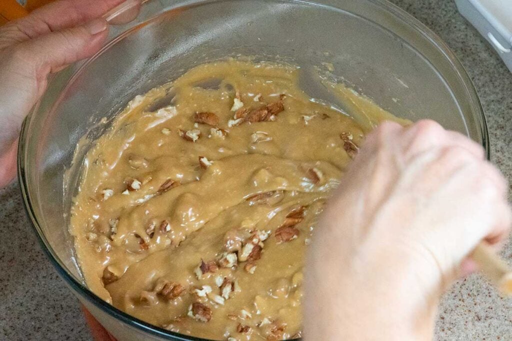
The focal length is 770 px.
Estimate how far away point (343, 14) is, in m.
0.412
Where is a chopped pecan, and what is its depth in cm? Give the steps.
Location: (266, 198)
Endpoints: (247, 200), (283, 195)
Size in pixels = √((283 - 247)² + (200 - 195)²) = 36 px
True size ≈ 1.9 cm
Distance = focal length × true size / size in pixels = 770 × 1.9 / 36 = 40.6 cm
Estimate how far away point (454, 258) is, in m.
0.253
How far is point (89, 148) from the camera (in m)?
0.421
